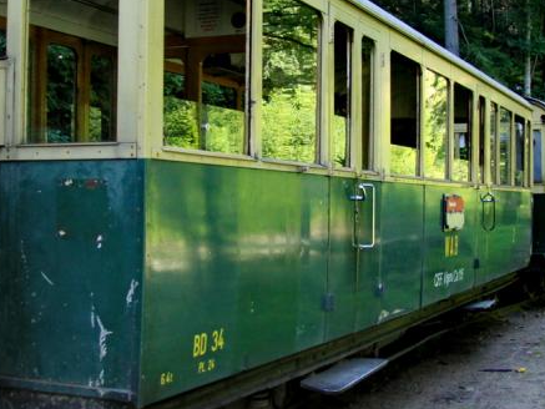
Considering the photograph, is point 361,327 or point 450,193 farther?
point 450,193

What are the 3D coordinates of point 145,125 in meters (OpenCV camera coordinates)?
(-0.52, -0.33, 3.44)

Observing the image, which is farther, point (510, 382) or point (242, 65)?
point (510, 382)

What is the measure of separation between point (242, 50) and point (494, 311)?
8.66 metres

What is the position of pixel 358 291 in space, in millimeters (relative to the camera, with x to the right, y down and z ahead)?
(572, 575, 5711)

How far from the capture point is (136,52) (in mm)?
3469

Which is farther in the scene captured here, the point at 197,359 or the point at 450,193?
the point at 450,193

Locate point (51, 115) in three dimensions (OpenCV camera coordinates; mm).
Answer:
(-1022, -413, 3855)

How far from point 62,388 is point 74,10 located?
173 cm

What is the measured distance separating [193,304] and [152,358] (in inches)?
15.3

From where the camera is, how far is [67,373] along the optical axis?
3.56m

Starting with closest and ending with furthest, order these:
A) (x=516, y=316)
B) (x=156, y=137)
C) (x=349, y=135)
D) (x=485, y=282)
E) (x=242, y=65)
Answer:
1. (x=156, y=137)
2. (x=242, y=65)
3. (x=349, y=135)
4. (x=485, y=282)
5. (x=516, y=316)

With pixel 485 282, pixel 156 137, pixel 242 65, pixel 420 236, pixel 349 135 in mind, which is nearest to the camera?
pixel 156 137

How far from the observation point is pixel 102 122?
379 cm

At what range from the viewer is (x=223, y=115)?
4206 mm

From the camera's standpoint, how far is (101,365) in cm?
349

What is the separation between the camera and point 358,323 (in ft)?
18.9

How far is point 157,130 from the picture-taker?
11.6 ft

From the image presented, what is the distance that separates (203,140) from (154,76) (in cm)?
52

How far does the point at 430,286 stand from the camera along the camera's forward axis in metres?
7.24

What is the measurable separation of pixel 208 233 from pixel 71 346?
0.80 metres

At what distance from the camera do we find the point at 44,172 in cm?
362

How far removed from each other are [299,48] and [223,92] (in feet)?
2.37
